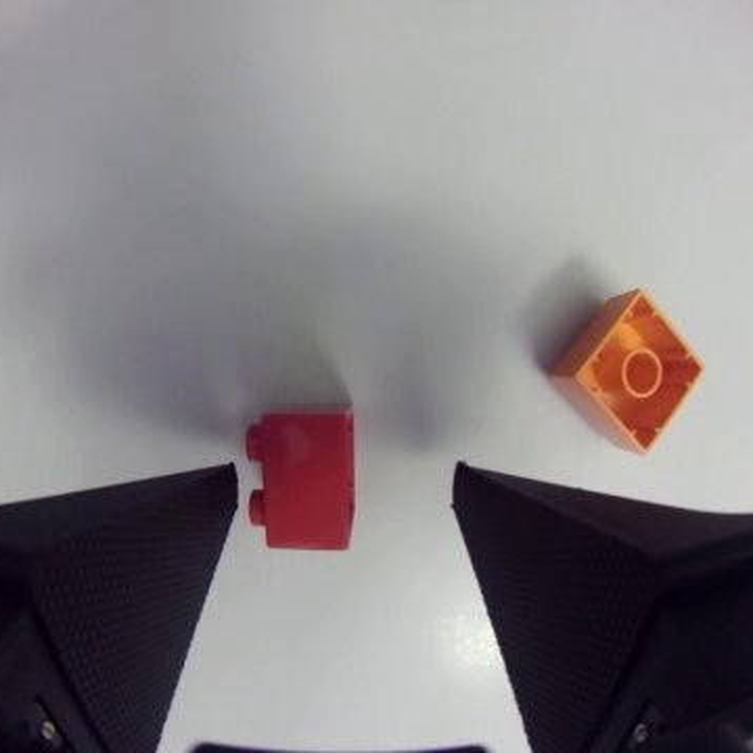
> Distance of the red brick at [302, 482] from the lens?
about 10.2 cm
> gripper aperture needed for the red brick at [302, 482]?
about 2.1 cm
